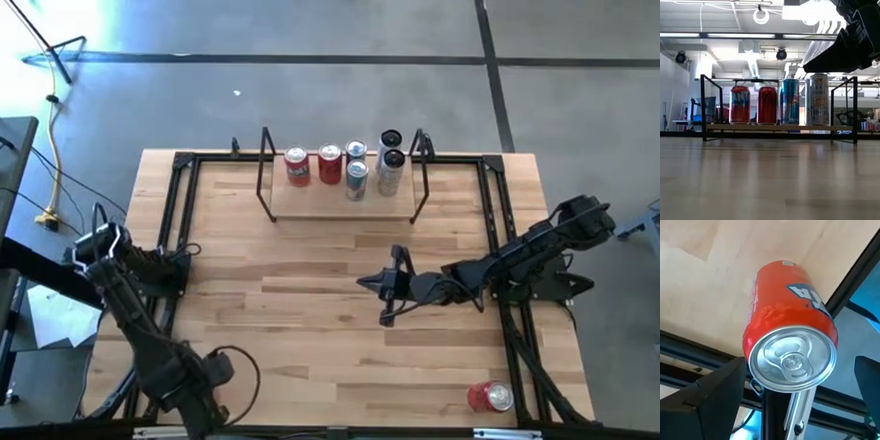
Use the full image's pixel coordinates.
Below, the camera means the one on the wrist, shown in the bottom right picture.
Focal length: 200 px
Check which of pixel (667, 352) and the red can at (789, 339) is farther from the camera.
Pixel (667, 352).

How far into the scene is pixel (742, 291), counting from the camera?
Approximately 23.2 centimetres.

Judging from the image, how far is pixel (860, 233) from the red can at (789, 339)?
Approximately 15.4 centimetres.

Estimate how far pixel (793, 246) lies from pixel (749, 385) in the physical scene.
Approximately 20.2 centimetres.

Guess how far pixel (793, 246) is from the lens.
Approximately 20.4 centimetres.

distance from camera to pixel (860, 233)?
Approximately 19.7 centimetres.

